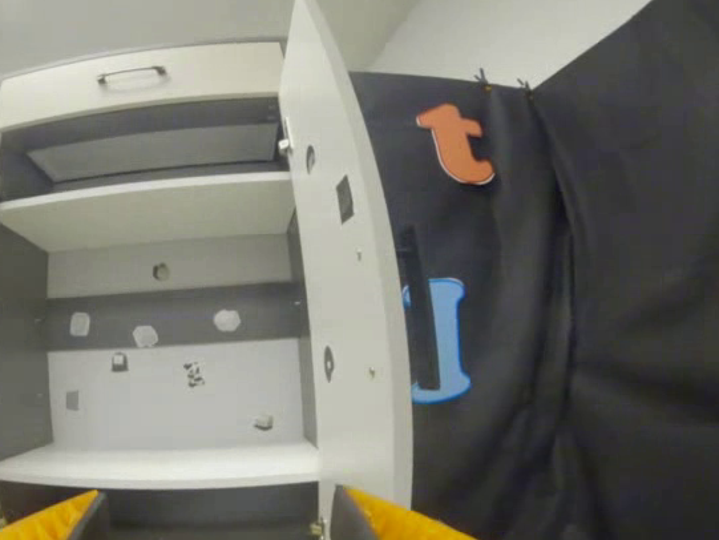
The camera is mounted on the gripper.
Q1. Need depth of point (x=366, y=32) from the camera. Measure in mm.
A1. Estimated at 1865 mm.

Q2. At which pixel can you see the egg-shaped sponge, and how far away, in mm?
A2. I can't see the egg-shaped sponge here.

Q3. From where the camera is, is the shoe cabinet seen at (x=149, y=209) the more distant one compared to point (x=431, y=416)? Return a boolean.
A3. false

